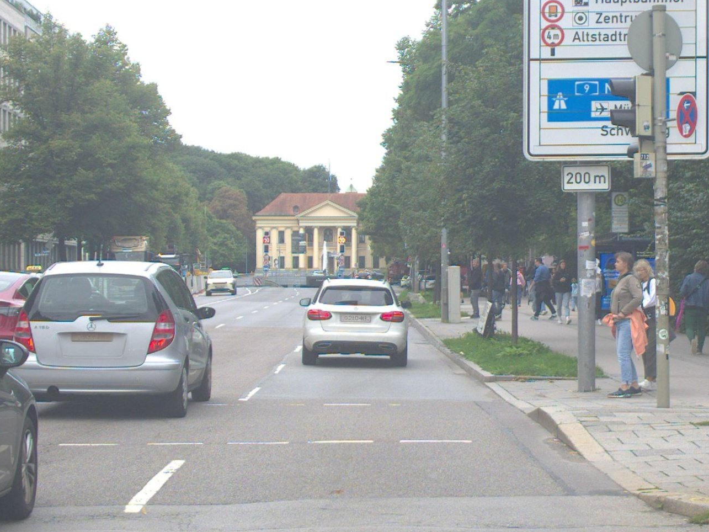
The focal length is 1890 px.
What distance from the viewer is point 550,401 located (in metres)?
22.3

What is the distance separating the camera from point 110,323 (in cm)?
1799

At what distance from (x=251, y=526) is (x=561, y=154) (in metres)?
13.2

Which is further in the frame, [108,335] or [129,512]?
[108,335]

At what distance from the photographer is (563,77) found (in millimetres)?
23353

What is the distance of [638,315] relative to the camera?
22639mm

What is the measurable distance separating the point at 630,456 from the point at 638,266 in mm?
8615

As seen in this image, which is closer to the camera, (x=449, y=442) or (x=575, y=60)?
(x=449, y=442)

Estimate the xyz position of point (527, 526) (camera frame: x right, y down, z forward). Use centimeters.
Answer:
(99, 148, 1078)

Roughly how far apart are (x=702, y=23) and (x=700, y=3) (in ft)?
0.82

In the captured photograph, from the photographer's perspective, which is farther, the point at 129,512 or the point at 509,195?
the point at 509,195

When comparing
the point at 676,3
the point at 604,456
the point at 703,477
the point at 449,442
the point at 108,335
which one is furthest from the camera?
the point at 676,3

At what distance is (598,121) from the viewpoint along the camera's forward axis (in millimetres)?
23311

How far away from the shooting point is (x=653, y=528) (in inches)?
420

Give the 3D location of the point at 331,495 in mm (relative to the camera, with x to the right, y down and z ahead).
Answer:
(-143, 1447, 12001)

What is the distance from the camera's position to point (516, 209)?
3421cm

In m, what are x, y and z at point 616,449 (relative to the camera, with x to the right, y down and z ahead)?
(2.04, 1.42, 14.72)

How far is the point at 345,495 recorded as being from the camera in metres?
12.0

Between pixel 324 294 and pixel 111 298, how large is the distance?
497 inches

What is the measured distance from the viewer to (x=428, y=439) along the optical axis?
1614cm

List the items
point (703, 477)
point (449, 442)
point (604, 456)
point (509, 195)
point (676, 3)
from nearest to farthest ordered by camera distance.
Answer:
1. point (703, 477)
2. point (604, 456)
3. point (449, 442)
4. point (676, 3)
5. point (509, 195)

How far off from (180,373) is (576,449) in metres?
4.38

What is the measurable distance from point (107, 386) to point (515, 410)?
4.57 meters
